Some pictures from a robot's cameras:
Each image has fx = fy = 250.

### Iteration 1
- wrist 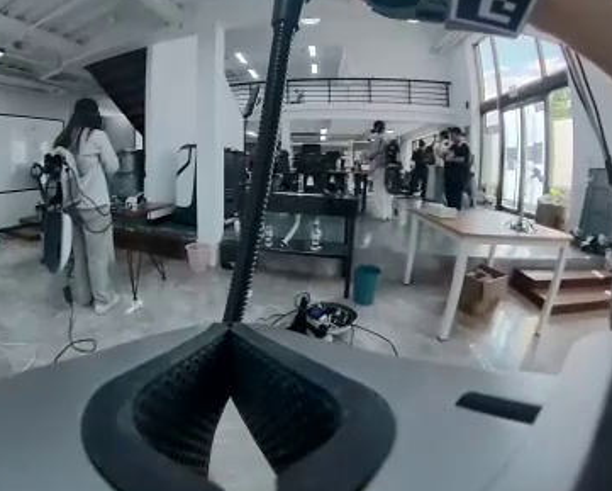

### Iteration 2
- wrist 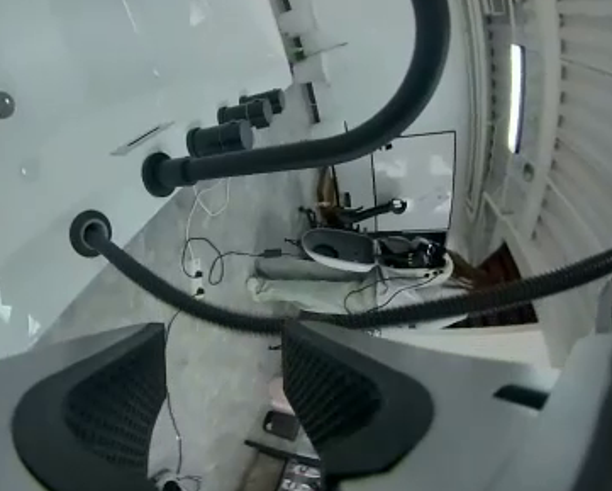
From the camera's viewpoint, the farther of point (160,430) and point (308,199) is point (308,199).
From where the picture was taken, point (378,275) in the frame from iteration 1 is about 7 feet away.
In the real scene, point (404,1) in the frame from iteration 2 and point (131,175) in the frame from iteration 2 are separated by 14 feet, point to point.
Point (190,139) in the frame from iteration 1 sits 10 feet from the camera.
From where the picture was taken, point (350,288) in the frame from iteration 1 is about 8 feet away.
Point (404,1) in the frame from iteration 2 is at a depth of 9 feet.
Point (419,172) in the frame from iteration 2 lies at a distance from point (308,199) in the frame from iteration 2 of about 4 feet.
